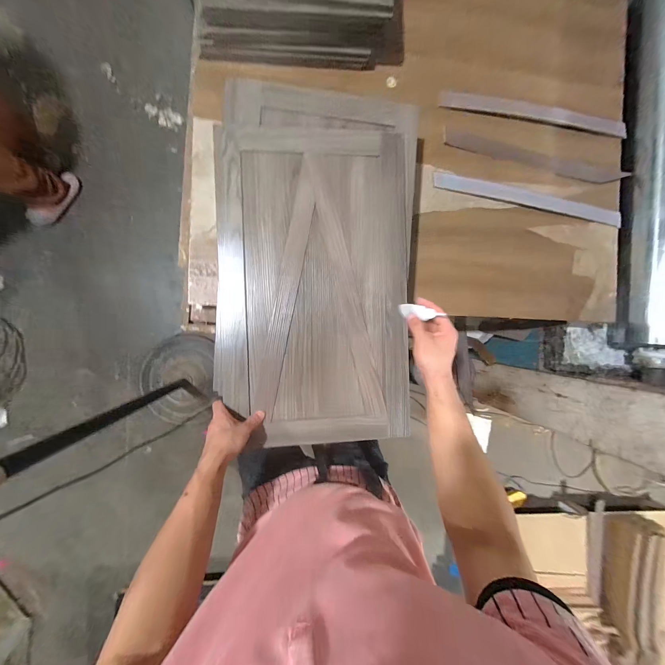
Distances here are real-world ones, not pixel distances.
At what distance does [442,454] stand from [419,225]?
0.566 metres

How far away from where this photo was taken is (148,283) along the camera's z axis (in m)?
1.685

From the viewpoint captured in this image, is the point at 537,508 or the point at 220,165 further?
the point at 537,508

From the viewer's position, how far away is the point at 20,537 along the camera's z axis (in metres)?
1.282

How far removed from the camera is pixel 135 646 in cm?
27.7

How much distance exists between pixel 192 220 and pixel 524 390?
3.578 feet

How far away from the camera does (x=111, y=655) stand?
10.47 inches

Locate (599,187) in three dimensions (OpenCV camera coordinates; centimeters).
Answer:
(76.4, -41.3, 80.6)

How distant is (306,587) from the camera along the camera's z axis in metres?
0.258

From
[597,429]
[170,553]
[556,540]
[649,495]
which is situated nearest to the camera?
[170,553]

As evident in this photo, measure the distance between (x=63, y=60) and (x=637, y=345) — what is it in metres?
2.379

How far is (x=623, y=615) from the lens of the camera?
1355 mm

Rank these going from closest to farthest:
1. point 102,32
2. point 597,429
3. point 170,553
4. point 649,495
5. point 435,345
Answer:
point 170,553 < point 435,345 < point 597,429 < point 102,32 < point 649,495

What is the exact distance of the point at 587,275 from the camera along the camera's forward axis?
79.7 centimetres

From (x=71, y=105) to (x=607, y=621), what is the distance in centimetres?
346.8

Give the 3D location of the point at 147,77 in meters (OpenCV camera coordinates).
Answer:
(-0.850, -1.170, 1.297)

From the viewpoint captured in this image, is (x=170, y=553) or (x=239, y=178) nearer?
(x=170, y=553)

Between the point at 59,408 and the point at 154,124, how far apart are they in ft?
4.656

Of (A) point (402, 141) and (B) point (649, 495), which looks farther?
(B) point (649, 495)

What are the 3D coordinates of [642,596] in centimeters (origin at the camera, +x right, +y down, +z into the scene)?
(149.1, 127.1, 136.0)

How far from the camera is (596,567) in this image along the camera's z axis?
1418 mm

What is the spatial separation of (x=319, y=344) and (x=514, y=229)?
62.6cm

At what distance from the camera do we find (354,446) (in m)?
0.678
